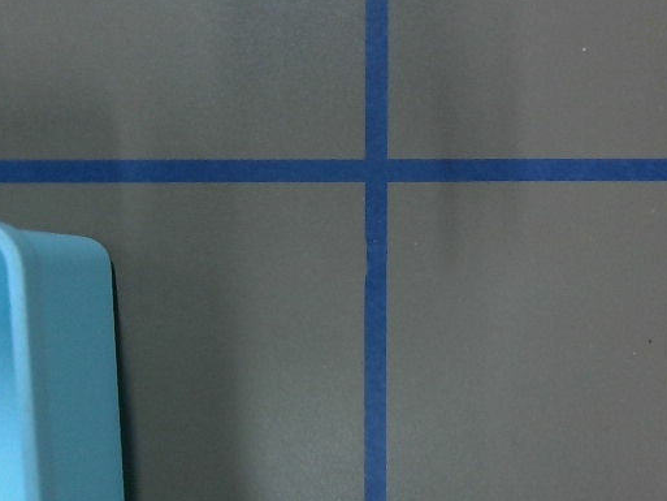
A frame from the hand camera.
Query: Which one is more in the foreground, the point at 117,197 or the empty light blue bin located at 50,397?
Result: The empty light blue bin located at 50,397
Query: Which one is more in the foreground, the point at 428,9 or the point at 51,476?
Result: The point at 51,476
Query: Which one is more in the foreground, the point at 82,410 or the point at 576,489?
Result: The point at 82,410
Query: Check whether the distance from the camera to the point at 537,139 exceeds 50 centimetres. Write 1 for yes and 0 for no.
Result: 0
Query: What's the 3D distance the empty light blue bin located at 50,397 to the point at 82,410?
Result: Approximately 4.0 centimetres
Query: What depth would a depth sensor at the camera report for the point at 152,220?
Result: Approximately 28.0 centimetres
